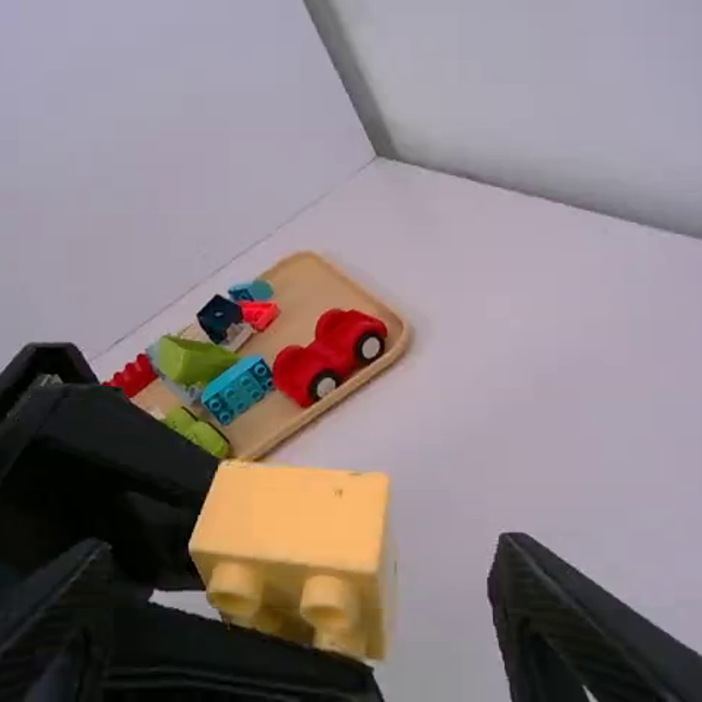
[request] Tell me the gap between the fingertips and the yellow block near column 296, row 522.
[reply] roughly 0.3 inches
